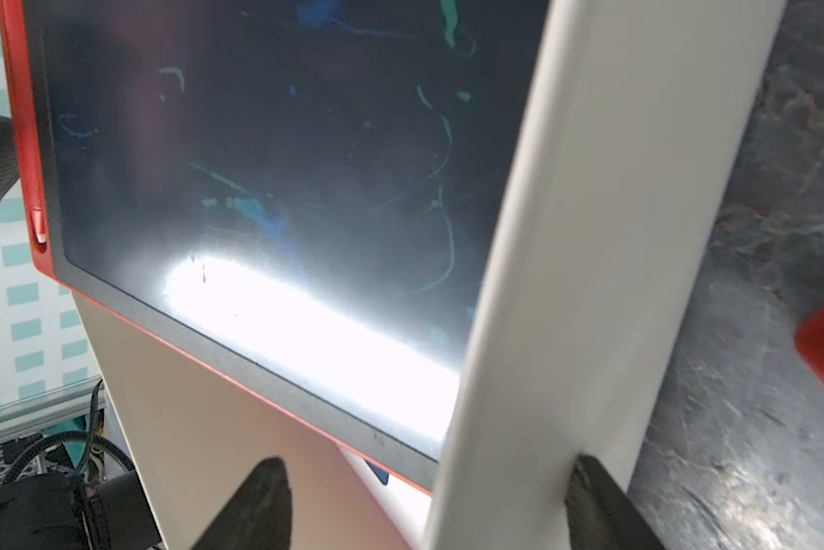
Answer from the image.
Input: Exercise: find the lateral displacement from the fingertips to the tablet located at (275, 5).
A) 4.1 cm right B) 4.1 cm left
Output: B
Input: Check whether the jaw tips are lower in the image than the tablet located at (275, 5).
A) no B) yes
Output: B
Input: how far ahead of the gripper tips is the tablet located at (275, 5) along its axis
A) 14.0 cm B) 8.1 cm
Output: B
